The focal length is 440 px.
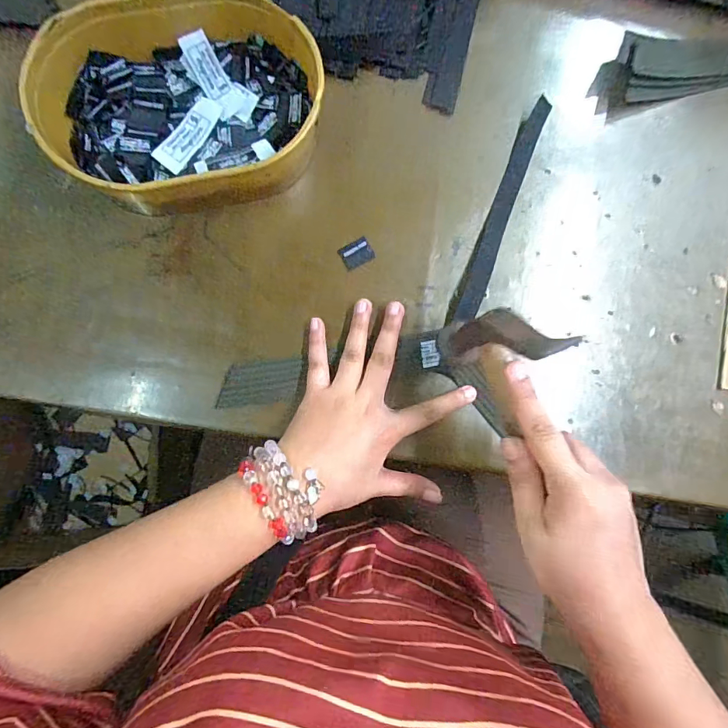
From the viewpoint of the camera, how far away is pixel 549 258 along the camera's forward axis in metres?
0.366

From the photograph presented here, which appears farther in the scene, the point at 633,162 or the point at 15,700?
the point at 633,162

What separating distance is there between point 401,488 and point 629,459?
0.191 metres

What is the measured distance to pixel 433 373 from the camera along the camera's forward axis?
1.134 feet

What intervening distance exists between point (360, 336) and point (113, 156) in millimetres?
214

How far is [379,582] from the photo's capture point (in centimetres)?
34.6

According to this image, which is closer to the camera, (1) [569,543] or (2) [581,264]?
(1) [569,543]

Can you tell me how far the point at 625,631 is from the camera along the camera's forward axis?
0.227 m

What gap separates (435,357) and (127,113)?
0.953ft

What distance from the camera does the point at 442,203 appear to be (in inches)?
14.36

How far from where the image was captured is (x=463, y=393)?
1.113 feet

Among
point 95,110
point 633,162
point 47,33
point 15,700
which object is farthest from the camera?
point 633,162

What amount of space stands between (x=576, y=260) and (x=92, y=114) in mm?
386

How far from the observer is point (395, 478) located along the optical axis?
1.074ft

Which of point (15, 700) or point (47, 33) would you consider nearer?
point (15, 700)

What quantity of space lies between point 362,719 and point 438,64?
1.477ft

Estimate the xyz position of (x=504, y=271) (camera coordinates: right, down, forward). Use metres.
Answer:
(0.116, -0.075, 0.362)

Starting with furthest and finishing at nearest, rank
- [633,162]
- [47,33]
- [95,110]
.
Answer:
1. [633,162]
2. [95,110]
3. [47,33]

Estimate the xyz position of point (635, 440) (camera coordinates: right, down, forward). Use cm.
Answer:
(22.3, 6.4, 35.3)

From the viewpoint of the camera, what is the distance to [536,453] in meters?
0.248

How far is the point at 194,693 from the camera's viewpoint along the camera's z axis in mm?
187

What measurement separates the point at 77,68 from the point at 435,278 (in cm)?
28.9

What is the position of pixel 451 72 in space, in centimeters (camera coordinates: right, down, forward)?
(7.3, -23.9, 37.3)
